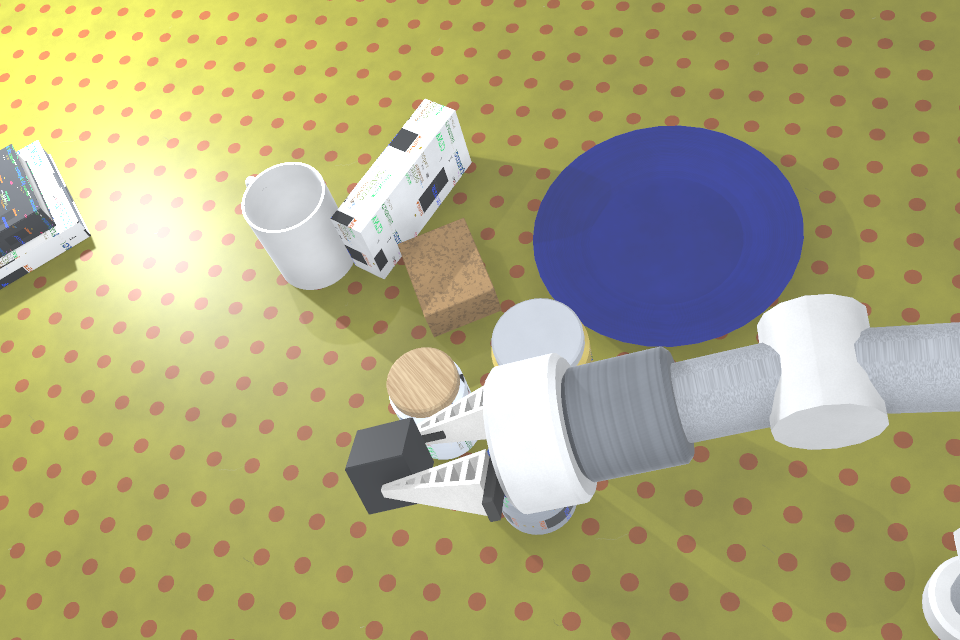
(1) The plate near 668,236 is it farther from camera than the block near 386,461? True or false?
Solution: True.
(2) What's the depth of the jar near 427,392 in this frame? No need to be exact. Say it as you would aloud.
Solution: Eighty-eight centimetres.
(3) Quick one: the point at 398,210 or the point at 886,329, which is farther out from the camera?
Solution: The point at 398,210.
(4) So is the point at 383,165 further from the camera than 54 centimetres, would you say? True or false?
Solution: True.
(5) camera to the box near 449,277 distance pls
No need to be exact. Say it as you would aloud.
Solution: One hundred one centimetres.
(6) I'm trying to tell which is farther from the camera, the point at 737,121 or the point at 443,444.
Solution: The point at 737,121.
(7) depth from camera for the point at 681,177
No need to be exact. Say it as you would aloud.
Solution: One hundred seven centimetres.
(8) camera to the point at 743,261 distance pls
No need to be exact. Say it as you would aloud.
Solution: One hundred centimetres.
